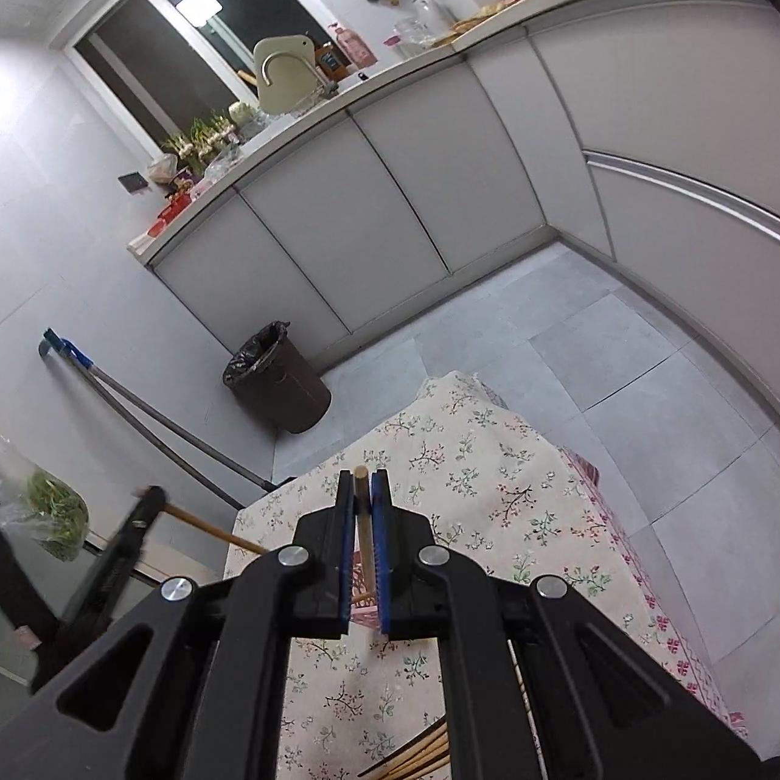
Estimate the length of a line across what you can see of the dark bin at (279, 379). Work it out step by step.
Physical size ≈ 36.8 cm
Edges: (245, 342), (320, 418)
Apparent size = √((320 − 245)² + (418 − 342)²) = 107 px
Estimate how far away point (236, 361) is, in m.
1.22
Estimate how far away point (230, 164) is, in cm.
123.4
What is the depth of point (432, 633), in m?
0.07
